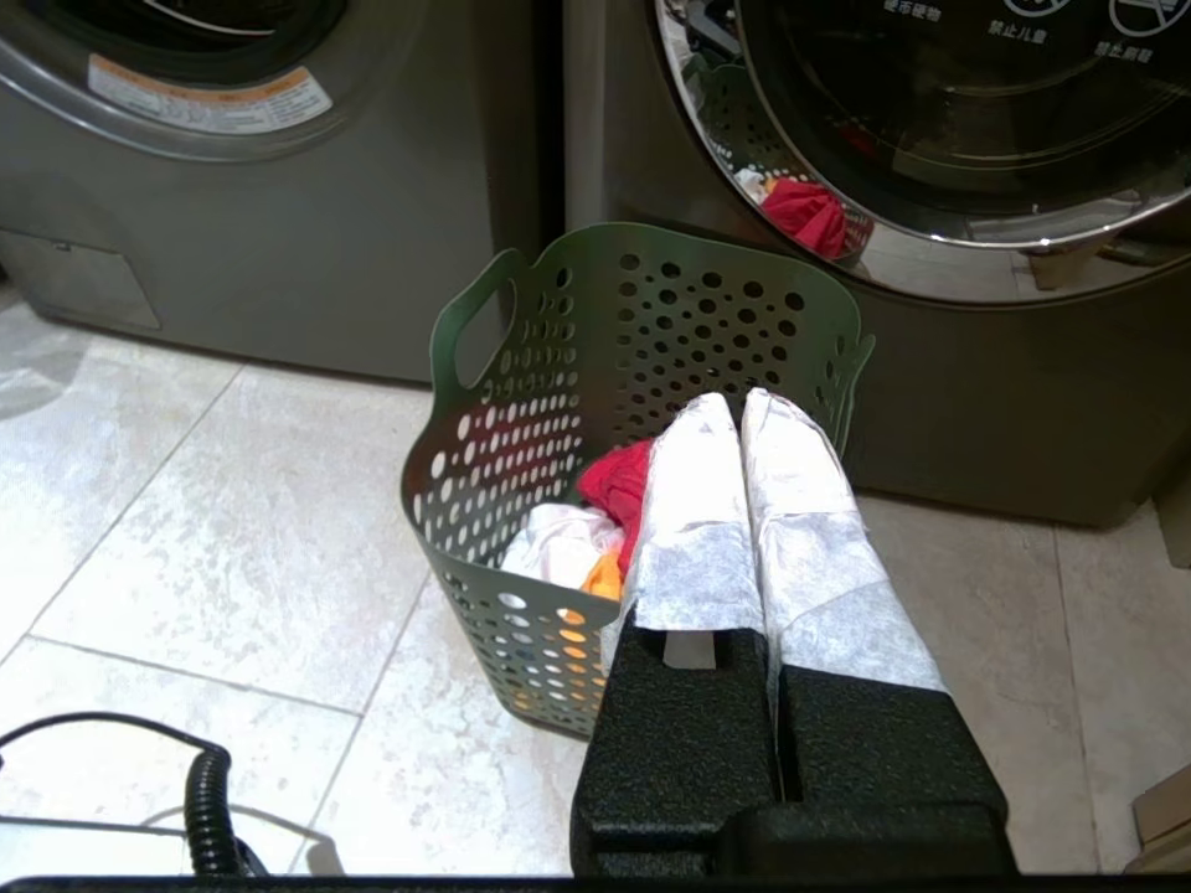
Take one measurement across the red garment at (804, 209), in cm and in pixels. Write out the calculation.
Real size ≈ 7.4 cm
Edges: (773, 189), (845, 237)
Size in pixels = √((845 − 773)² + (237 − 189)²) = 87 px
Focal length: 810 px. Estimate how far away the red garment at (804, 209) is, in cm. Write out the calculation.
Depth = focal length × real size ÷ size in pixels = 810 × 7.4 ÷ 87 = 68.9 cm
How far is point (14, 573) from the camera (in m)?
0.782
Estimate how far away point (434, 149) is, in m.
0.746
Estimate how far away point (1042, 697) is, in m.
0.795
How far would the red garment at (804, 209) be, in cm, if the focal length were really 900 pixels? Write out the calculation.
Depth = focal length × real size ÷ size in pixels = 900 × 7.4 ÷ 87 = 76.6 cm
